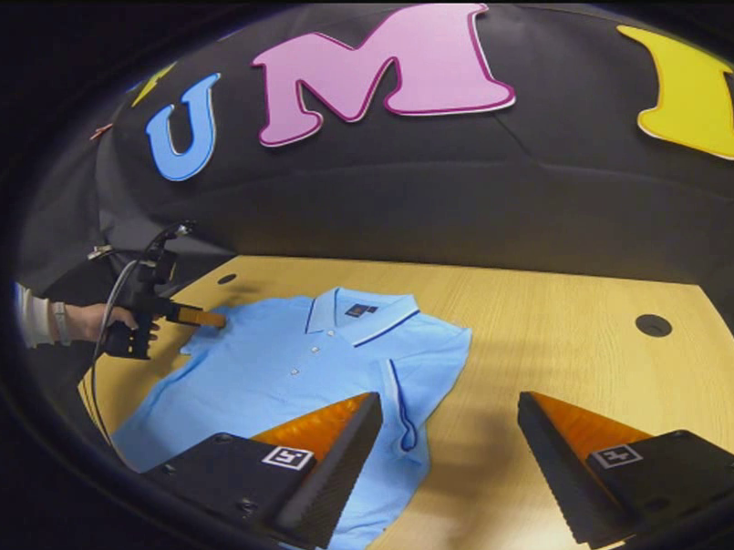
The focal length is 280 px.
From the lens, the spot at (537, 196) is about 12.7 inches away.
The shirt near (292, 377) and the table near (574, 350) differ in depth, and the closer of them is the table.
Between the spot at (528, 355) and the spot at (262, 196), the one lying at greater depth is the spot at (262, 196).
Between the spot at (258, 417) and the spot at (454, 170), the one that comes first in depth is the spot at (258, 417).
As far as I can tell, the spot at (644, 278) is 12.4 inches from the camera.
Looking through the camera, the spot at (371, 361) is about 13.0 inches away.
